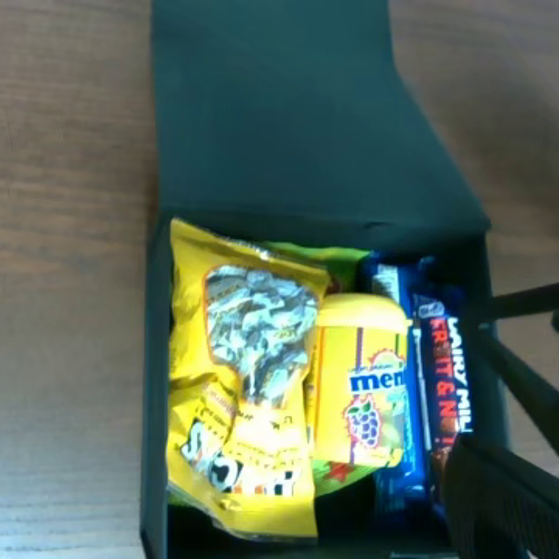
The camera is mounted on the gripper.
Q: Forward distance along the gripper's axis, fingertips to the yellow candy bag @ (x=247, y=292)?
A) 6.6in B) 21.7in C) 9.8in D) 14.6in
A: A
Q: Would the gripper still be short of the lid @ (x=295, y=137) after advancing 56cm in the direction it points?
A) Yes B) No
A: B
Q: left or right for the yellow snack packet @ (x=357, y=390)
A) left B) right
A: B
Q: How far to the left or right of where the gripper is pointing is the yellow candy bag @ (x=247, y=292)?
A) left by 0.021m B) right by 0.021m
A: B
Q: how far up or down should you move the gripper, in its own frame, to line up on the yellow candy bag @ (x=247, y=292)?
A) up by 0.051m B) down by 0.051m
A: B
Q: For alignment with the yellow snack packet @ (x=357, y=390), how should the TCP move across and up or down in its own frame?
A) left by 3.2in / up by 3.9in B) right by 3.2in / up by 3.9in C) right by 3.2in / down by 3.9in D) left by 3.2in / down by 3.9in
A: C
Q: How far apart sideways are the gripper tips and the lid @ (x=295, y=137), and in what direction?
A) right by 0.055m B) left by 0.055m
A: A
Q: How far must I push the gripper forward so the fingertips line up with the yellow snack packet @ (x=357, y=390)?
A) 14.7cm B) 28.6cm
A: A
